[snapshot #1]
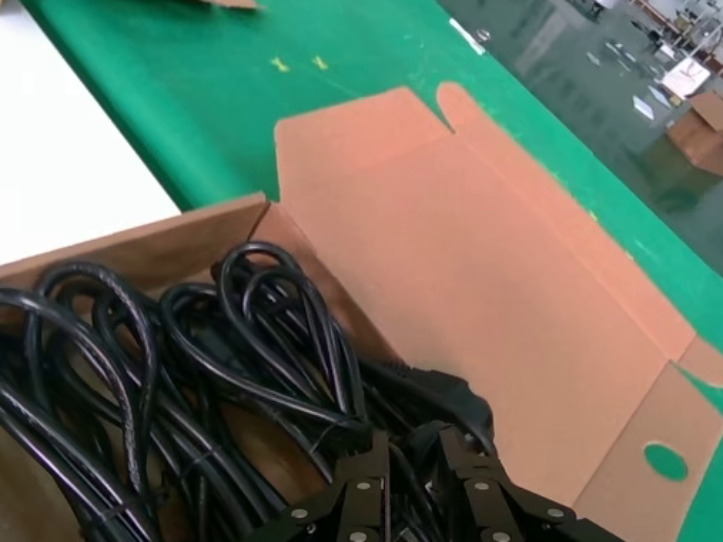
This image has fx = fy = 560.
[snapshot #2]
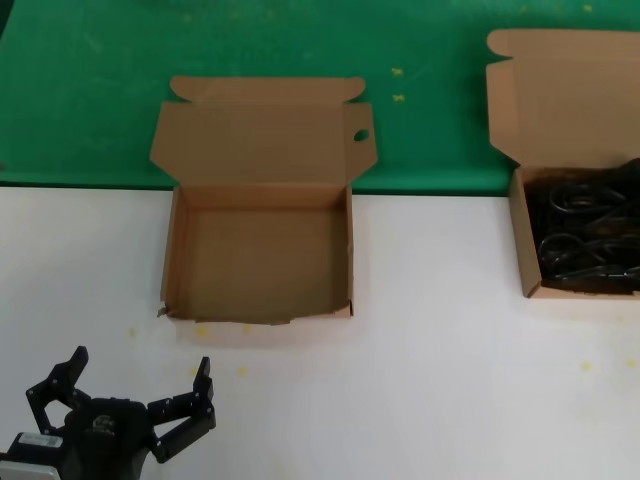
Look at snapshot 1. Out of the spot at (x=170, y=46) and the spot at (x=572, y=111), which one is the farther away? The spot at (x=572, y=111)
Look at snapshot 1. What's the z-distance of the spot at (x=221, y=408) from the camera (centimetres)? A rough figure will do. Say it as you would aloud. Twenty-five centimetres
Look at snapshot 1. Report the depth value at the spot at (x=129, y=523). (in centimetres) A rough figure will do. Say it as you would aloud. Nineteen centimetres
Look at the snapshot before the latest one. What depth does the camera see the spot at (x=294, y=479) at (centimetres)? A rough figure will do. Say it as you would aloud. Twenty-five centimetres
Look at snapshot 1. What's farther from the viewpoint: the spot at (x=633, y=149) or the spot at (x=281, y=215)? The spot at (x=633, y=149)
